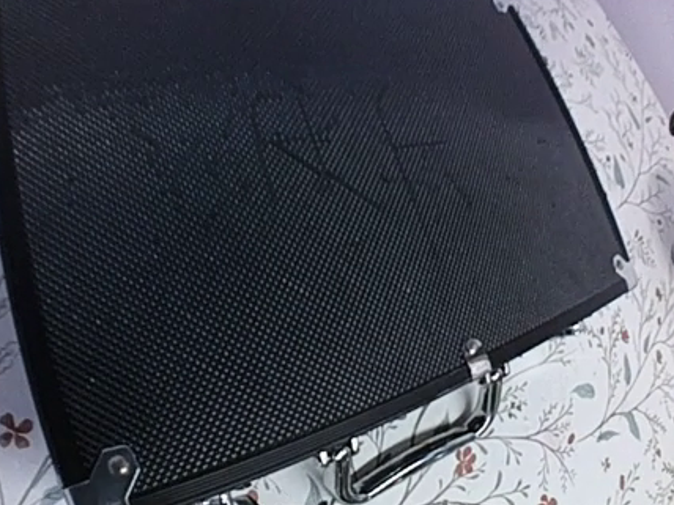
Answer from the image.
Measure how far the spot at pixel 545,176 and the spot at pixel 238,477 are from each other.
Options: 0.459 metres | 0.204 metres | 0.306 metres
=> 0.204 metres
I need to know which of the spot at pixel 246,288 and the spot at pixel 476,224 is farther from the camera.
Options: the spot at pixel 476,224 | the spot at pixel 246,288
=> the spot at pixel 476,224
How far off is the spot at pixel 640,145 from whoever took this picture?
Options: 0.216 metres | 0.098 metres | 0.475 metres
=> 0.475 metres
From where the camera sits, does the spot at pixel 545,176 lie nearer than the spot at pixel 610,356?
Options: Yes | No
=> Yes
What is the distance between the camera and the spot at pixel 655,287?
Options: 0.111 metres | 0.408 metres | 0.171 metres | 0.264 metres
=> 0.408 metres
How far is the spot at pixel 238,477 from where the picture was taken?
Options: 0.395 metres | 0.235 metres | 0.140 metres
=> 0.140 metres
